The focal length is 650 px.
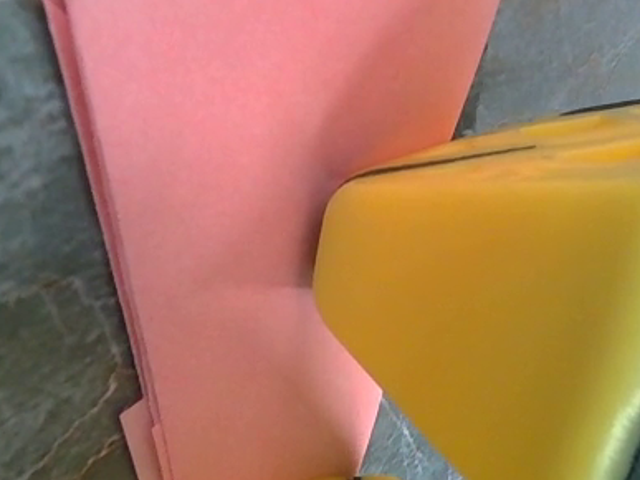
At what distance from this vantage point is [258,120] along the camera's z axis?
62 mm

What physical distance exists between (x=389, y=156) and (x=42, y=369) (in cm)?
4.4

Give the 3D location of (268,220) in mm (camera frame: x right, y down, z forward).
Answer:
(-5, -2, 67)

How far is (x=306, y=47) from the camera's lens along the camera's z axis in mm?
64

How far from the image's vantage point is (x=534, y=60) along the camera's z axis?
0.329ft

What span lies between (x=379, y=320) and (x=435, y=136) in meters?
0.029

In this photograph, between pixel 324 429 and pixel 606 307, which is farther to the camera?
pixel 324 429

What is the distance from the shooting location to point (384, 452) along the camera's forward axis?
0.328 feet

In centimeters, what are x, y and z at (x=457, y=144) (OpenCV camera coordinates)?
(1.7, -1.2, 8.0)

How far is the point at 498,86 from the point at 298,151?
0.042 meters

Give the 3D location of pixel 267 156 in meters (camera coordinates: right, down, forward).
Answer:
(-0.005, -0.008, 0.064)

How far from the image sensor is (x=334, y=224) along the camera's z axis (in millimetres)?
69

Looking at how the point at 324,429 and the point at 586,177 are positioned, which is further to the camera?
the point at 324,429

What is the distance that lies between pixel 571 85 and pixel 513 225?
70mm

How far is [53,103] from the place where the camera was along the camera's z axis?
50 mm

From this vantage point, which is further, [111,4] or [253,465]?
[253,465]

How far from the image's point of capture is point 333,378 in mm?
81

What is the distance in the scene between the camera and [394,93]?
75 mm

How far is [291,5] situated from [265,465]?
5.1 centimetres

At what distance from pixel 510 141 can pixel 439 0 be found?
0.018 meters

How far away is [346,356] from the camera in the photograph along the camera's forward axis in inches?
3.23
